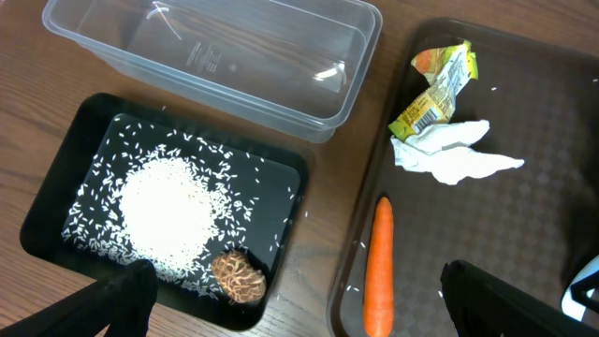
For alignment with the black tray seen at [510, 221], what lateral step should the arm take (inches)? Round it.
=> That's 9 inches to the right.
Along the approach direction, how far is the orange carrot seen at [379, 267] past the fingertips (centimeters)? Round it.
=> Looks like 17 centimeters.
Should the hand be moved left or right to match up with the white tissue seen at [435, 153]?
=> Right, no doubt.
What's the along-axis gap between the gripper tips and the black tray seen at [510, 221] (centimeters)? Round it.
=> 21 centimeters from the fingertips.
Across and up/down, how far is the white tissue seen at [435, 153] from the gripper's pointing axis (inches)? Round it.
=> Aligning the claw with the white tissue seen at [435, 153] in the tool frame takes 6 inches to the right and 2 inches down.
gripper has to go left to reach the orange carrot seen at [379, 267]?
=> No.
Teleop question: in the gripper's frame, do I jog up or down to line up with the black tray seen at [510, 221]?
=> In the gripper's own frame, the vertical direction toward the black tray seen at [510, 221] is down.
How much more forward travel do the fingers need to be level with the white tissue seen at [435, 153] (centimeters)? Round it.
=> 23 centimeters in the pointing direction.
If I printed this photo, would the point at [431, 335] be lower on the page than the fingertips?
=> Yes.
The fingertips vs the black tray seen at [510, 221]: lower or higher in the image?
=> The fingertips are lower in the image.
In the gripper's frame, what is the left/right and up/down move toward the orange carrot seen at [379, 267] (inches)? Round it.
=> The gripper should go 3 inches to the right and 6 inches down.
